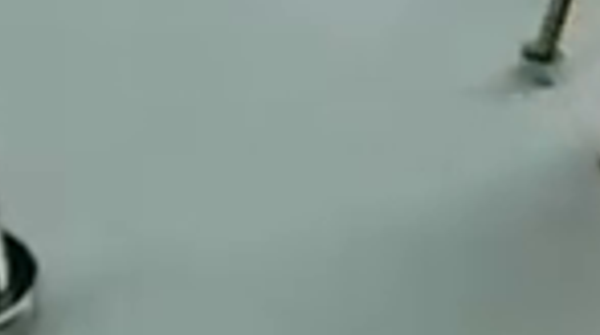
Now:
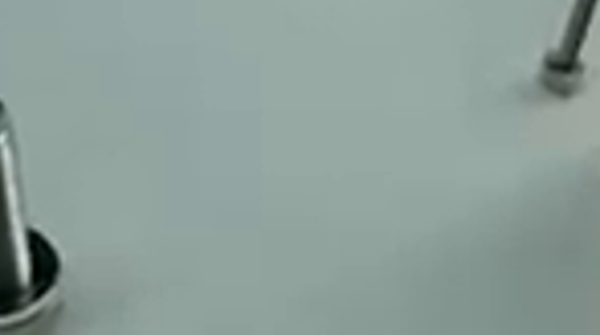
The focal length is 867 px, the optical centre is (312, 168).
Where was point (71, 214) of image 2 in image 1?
[50, 217]
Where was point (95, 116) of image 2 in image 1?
[75, 119]
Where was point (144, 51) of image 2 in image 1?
[123, 52]
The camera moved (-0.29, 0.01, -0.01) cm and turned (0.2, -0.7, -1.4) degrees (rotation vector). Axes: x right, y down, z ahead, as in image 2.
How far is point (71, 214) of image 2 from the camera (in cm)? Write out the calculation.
Same point in image 1: (50, 217)
Lens distortion: too large to triangulate
Depth by eye ≈ 25.7 cm
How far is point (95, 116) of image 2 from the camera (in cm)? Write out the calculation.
Same point in image 1: (75, 119)
Lens distortion: too large to triangulate
Depth by eye ≈ 29.4 cm
